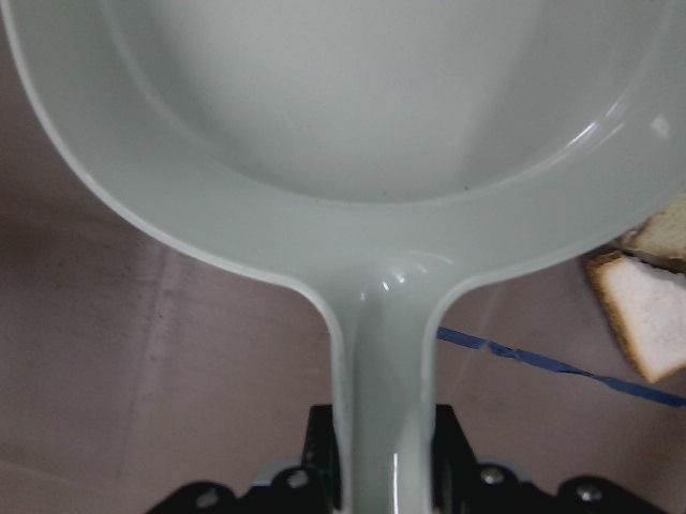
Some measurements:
[request] How far does the camera sit from the surface at 502,392? Say it as you would aloud.
[reply] forty centimetres
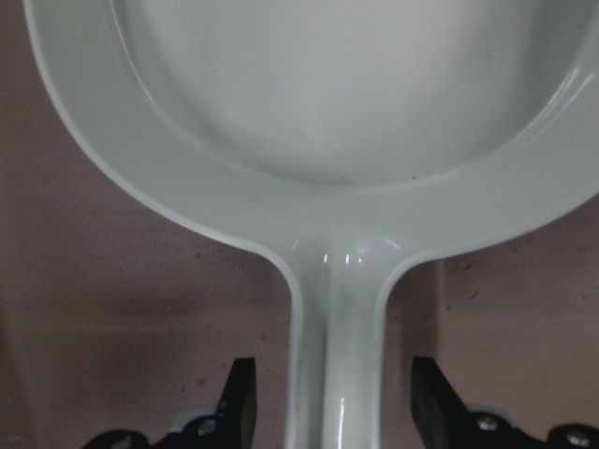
[request] How far does the camera sit from the surface at 384,253? Say it as you would aloud.
[reply] fourteen centimetres
